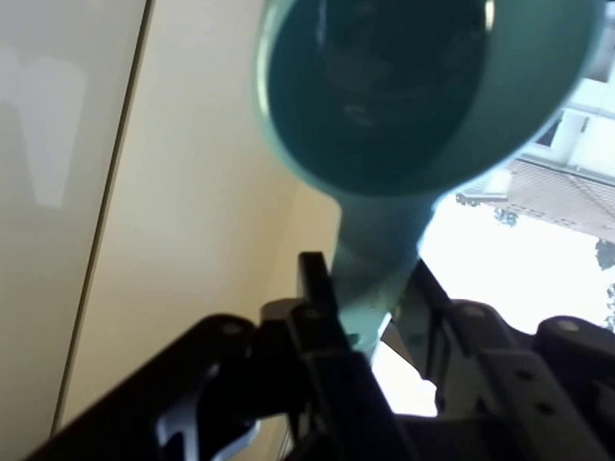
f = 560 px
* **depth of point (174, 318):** 1552 mm
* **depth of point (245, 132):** 1547 mm
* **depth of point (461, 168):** 135 mm
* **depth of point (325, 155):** 129 mm
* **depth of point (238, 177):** 1566 mm
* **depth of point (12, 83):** 1173 mm
